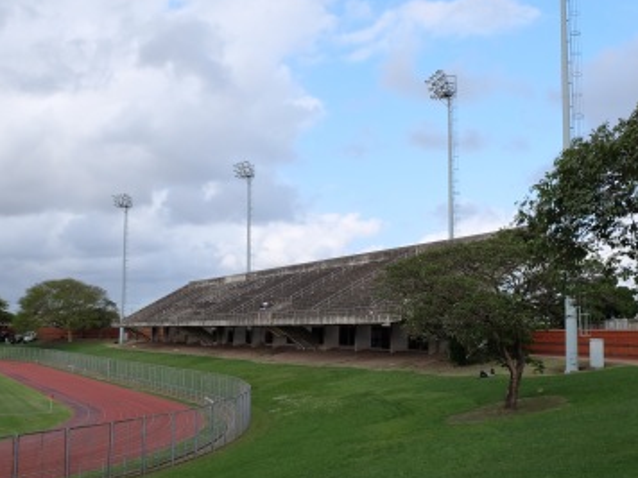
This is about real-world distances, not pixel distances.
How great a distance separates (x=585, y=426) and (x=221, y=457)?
37.8 feet

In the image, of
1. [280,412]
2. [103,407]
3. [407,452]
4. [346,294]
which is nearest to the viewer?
[407,452]

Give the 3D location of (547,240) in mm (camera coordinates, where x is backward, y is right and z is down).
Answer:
(-17041, 4552, 44)

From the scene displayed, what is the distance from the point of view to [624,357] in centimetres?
4504

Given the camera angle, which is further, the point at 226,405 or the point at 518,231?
the point at 226,405

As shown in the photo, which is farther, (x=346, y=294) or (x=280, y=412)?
(x=346, y=294)

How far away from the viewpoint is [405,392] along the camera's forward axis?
38.2 meters

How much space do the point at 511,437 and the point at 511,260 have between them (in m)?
7.04

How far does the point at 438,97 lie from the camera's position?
68.9 metres

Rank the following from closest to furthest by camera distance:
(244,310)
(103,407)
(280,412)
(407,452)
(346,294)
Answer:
(407,452)
(280,412)
(103,407)
(346,294)
(244,310)

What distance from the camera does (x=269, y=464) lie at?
23.9 m

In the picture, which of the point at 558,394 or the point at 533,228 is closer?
the point at 533,228

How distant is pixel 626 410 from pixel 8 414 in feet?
105

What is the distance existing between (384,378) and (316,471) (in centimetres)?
2326

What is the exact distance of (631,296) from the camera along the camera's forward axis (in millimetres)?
19397

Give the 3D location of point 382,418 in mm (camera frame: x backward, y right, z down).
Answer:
(-32228, 2443, 6947)

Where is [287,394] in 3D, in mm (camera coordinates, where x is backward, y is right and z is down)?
(-45975, -1759, 8700)

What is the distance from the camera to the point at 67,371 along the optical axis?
73552 millimetres

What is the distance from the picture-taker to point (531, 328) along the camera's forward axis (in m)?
26.9

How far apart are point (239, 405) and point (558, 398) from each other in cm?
1272

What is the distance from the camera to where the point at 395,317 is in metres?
50.7

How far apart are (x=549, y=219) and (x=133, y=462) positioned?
1632 centimetres

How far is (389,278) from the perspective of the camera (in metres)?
30.6
